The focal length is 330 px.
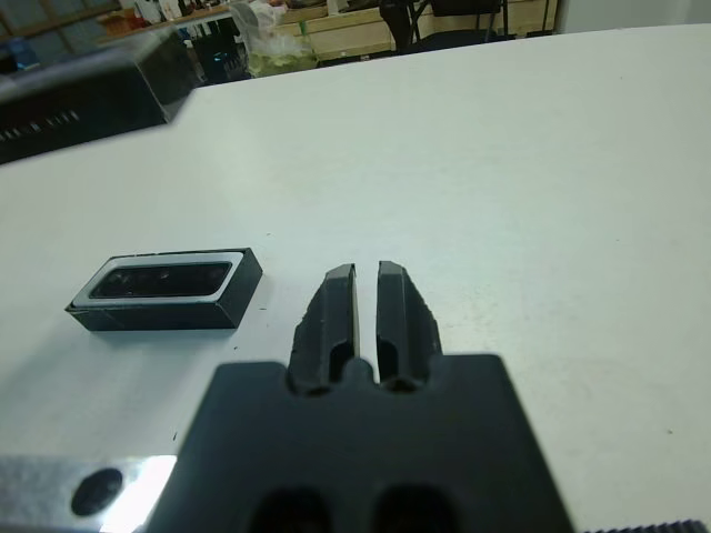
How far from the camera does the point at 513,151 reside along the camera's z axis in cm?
28.4

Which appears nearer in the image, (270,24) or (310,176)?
(310,176)

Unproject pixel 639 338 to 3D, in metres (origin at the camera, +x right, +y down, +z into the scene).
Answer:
(0.124, 0.024, 0.149)

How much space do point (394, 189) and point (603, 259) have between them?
0.508ft

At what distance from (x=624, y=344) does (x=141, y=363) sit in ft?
0.811

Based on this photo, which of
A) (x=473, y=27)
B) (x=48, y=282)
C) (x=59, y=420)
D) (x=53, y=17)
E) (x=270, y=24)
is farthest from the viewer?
(x=53, y=17)

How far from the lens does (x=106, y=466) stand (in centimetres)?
14.6

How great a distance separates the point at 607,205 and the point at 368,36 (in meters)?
2.747

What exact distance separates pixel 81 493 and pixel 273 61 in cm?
277.9

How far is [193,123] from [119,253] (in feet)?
1.010

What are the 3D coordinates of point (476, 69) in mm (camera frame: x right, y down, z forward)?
(151, -299, 454)

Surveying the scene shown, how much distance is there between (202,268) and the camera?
0.203 meters

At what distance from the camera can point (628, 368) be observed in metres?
0.141

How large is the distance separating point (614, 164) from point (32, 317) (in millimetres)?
442

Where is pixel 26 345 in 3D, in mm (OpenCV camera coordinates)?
(-225, 40, 211)

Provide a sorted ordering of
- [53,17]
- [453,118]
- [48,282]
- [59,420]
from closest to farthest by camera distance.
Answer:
1. [59,420]
2. [48,282]
3. [453,118]
4. [53,17]

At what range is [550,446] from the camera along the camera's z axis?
0.125 m

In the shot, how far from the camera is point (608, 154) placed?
10.10 inches

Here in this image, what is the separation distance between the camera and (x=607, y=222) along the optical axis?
8.06 inches

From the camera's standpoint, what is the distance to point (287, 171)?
1.077ft

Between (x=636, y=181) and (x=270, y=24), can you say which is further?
(x=270, y=24)

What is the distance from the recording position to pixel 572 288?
174mm

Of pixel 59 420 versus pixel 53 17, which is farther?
pixel 53 17
